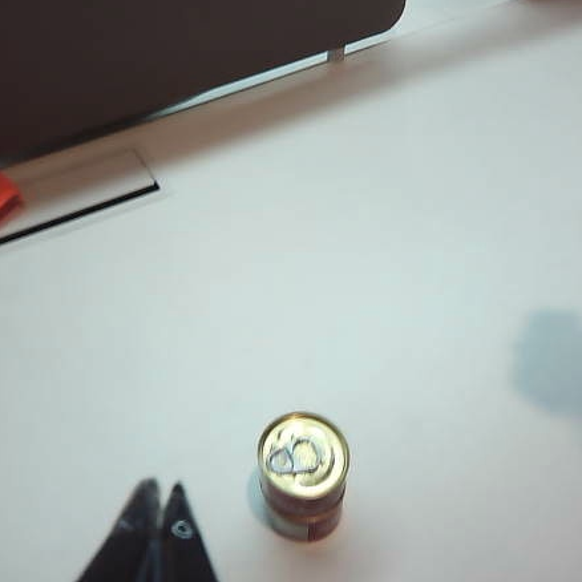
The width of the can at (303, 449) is 50 millimeters.
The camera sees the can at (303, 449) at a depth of 363 millimeters.
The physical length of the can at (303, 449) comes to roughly 83 millimeters.
